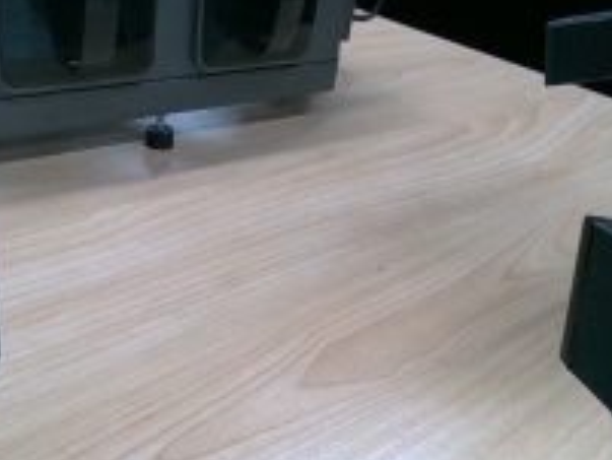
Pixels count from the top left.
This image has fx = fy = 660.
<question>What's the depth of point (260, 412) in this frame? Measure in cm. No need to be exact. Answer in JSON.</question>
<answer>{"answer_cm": 23}</answer>
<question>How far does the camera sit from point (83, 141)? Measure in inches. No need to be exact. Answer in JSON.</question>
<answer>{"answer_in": 15}</answer>
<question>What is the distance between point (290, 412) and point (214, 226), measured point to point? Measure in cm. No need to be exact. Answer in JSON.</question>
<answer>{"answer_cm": 12}</answer>
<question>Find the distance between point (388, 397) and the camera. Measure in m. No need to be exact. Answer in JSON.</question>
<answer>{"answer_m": 0.25}</answer>
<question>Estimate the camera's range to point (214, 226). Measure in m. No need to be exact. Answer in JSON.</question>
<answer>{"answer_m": 0.33}</answer>
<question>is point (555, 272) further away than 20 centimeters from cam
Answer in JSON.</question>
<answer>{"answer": true}</answer>
